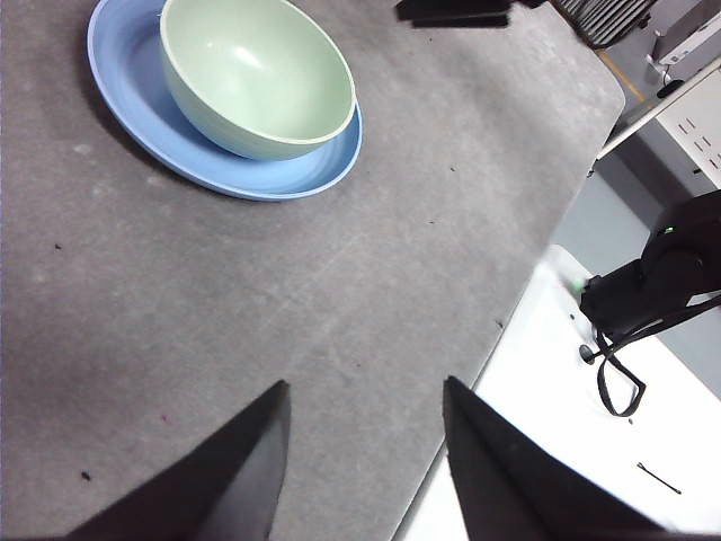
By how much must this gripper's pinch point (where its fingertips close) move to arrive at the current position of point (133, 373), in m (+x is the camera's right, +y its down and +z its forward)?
(-0.127, 0.025, 0.152)

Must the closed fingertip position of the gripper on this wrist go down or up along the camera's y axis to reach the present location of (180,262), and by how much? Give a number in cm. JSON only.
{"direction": "up", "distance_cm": 3.5}

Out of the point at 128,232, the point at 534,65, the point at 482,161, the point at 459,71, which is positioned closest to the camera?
the point at 128,232

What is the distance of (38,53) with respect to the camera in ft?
1.075

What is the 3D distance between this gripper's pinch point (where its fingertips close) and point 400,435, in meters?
0.239

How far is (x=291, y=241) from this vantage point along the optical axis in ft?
1.208

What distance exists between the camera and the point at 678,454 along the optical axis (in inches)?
19.63

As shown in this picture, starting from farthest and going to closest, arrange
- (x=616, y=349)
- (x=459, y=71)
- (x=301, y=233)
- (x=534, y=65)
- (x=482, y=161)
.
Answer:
1. (x=534, y=65)
2. (x=459, y=71)
3. (x=482, y=161)
4. (x=616, y=349)
5. (x=301, y=233)

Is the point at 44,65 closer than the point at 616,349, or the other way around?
the point at 44,65

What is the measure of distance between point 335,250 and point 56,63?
0.719 ft

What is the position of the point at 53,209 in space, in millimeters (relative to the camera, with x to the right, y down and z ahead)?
(-178, -35, 290)

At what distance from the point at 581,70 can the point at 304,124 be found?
0.580m

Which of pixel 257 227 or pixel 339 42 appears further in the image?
pixel 339 42

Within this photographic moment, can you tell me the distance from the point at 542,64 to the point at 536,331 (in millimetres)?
442

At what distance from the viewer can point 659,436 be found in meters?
0.495

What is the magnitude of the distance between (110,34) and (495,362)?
37.1cm

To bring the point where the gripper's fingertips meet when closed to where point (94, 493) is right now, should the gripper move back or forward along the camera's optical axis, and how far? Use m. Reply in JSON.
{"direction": "forward", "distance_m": 0.121}

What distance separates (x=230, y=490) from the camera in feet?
0.269

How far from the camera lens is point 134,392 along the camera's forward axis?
272 millimetres

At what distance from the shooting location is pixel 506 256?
492 millimetres

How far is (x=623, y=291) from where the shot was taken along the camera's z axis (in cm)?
46.9

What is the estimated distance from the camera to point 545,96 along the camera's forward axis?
68.8cm

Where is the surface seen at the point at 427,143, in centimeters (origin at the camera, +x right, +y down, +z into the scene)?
(5.8, -12.6, 50.5)

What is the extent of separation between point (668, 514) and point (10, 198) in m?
0.555

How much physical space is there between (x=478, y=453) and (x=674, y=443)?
1.689ft

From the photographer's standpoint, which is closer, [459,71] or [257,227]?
[257,227]

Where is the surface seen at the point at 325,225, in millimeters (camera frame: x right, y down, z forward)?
(-34, -35, 392)
